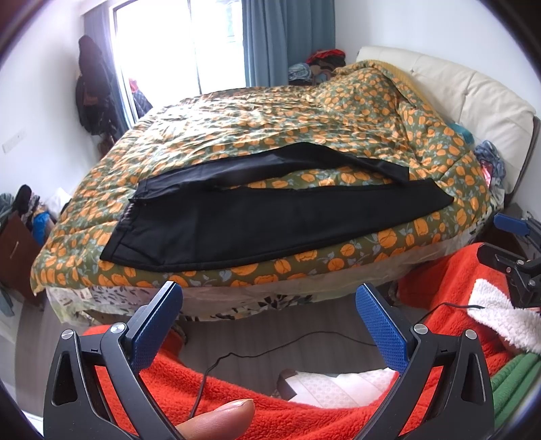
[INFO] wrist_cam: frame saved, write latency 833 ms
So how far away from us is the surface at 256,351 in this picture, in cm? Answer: 70.5
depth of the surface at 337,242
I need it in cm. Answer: 39.4
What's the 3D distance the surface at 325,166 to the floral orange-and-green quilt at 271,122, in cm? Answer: 49.7
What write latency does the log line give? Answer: 833 ms
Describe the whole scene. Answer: A bedroom is seen from a gripper camera, with black gripper fingers along the bottom of the view. A large bed has an orange-and-green patterned cover, and a dark pair of trousers or similar garment is spread out on it. There is a bright window with blue-grey curtains behind the bed, and red fabric and a cable are in the foreground.
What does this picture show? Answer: It shows a dark garment laid out on a bed with a patterned cover, seen past the black fingers of a gripper.
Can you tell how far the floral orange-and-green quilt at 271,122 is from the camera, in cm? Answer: 93.5
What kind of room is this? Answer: A bedroom
